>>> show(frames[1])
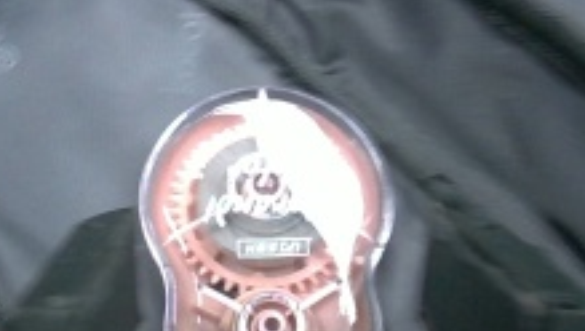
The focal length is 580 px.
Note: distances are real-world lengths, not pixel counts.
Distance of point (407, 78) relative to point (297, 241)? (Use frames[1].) 0.066 m
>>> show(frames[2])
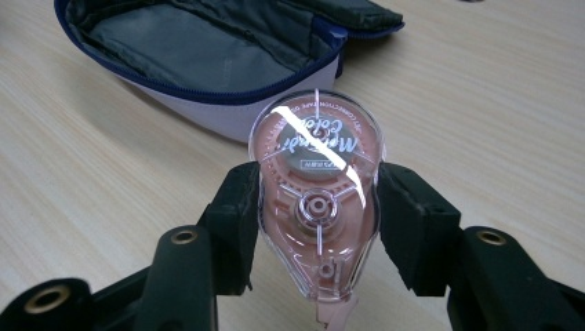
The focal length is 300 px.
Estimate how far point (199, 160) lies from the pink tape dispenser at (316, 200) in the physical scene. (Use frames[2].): 0.135 m
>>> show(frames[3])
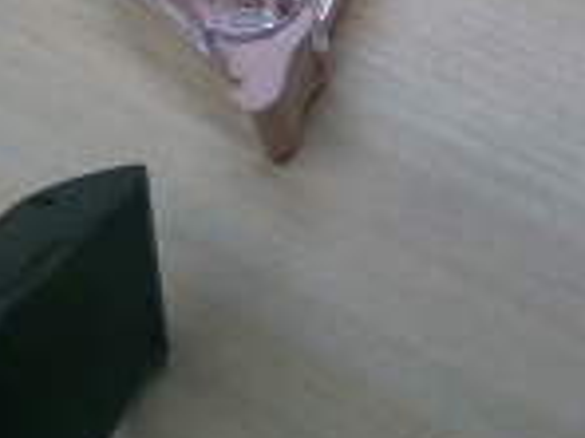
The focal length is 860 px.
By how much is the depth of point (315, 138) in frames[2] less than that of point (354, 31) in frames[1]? 0.055 m
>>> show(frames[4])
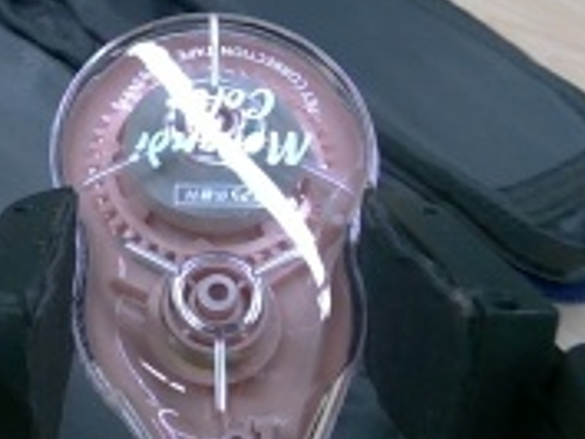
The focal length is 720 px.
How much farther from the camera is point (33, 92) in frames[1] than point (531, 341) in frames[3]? 0.040 m
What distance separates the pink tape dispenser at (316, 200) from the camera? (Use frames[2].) 0.083 m
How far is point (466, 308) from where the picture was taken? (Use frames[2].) 0.064 m
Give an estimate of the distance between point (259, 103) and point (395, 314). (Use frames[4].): 0.030 m
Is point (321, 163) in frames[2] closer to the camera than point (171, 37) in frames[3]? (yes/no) Yes
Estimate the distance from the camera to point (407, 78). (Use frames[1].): 0.139 m
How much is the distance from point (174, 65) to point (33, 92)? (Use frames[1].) 0.035 m
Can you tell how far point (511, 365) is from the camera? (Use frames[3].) 0.097 m
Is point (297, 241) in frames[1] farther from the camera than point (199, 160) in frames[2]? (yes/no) No
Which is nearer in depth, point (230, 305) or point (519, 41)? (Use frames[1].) Point (230, 305)
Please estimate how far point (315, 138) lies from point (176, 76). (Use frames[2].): 0.177 m
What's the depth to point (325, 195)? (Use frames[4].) 0.091 m
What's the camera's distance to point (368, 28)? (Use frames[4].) 0.233 m
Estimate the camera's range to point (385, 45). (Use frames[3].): 0.116 m
